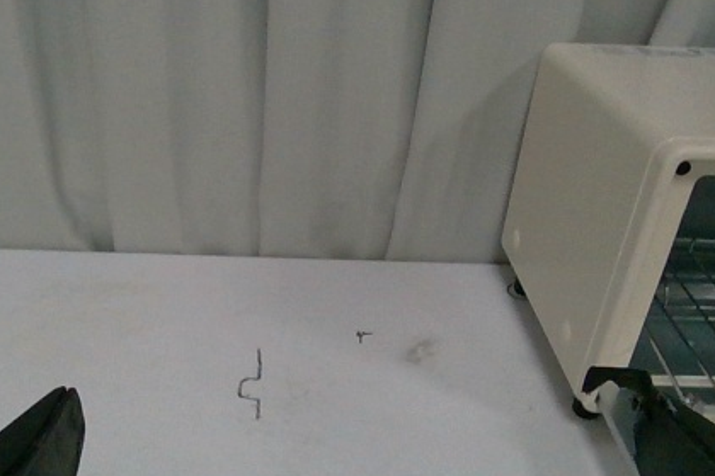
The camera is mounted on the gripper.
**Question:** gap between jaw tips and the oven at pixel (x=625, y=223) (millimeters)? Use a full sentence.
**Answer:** Right now, the oven at pixel (x=625, y=223) is 326 mm from the gripper tips.

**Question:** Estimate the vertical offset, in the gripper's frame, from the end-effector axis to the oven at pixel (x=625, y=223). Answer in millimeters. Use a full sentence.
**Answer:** The up/down move of the end effector in its own frame that lines it up with the oven at pixel (x=625, y=223) is 104 mm down.

